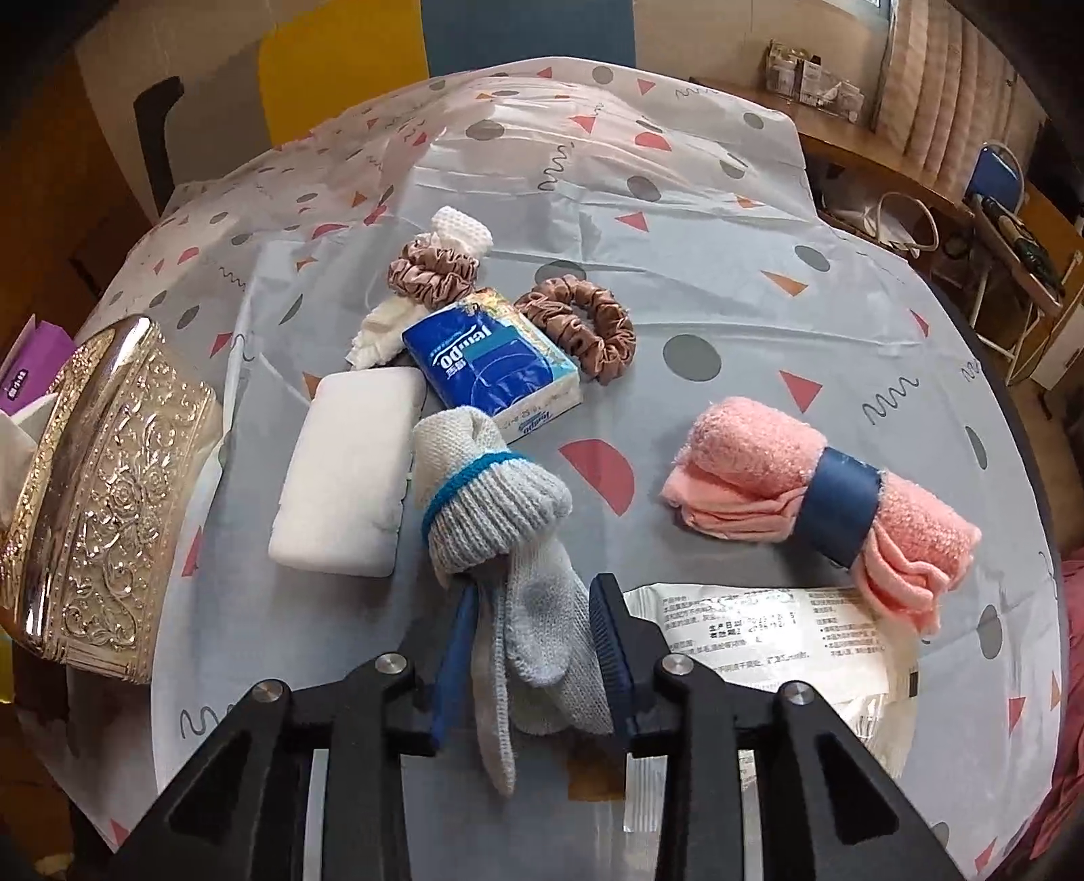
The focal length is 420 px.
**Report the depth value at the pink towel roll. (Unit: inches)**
4.6 inches.

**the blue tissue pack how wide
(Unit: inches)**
2.1 inches.

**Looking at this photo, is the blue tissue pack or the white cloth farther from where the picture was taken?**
The white cloth.

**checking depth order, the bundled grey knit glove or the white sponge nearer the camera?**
The bundled grey knit glove.

